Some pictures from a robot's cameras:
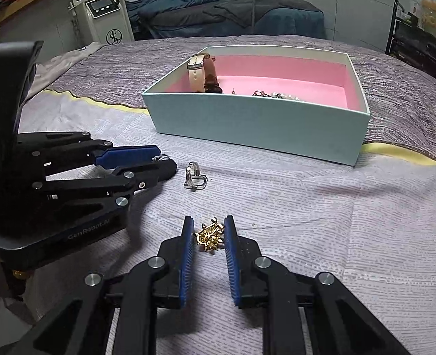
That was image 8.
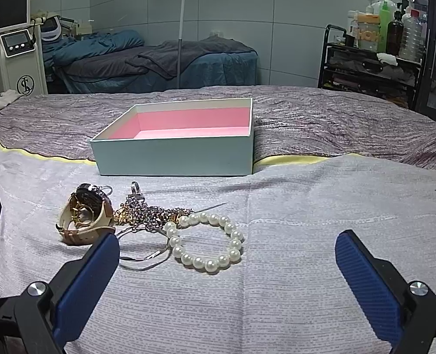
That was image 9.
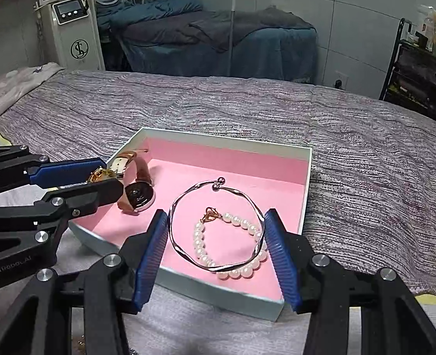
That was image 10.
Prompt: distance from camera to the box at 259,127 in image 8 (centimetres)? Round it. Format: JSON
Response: {"answer_cm": 16}

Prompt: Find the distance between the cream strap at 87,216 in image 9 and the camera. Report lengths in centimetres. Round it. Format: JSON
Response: {"answer_cm": 25}

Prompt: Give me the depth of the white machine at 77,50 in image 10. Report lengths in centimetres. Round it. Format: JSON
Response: {"answer_cm": 125}

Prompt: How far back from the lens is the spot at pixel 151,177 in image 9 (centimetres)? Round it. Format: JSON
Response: {"answer_cm": 32}

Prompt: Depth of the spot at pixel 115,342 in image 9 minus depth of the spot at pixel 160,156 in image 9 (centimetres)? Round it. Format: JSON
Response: {"answer_cm": -17}

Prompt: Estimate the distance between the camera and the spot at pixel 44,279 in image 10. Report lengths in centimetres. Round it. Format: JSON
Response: {"answer_cm": 6}

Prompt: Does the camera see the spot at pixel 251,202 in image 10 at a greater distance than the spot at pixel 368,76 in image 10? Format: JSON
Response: {"answer": false}

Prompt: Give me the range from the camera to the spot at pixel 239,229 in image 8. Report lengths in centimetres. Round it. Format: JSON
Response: {"answer_cm": 13}

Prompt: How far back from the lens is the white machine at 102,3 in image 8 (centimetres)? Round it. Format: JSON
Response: {"answer_cm": 100}

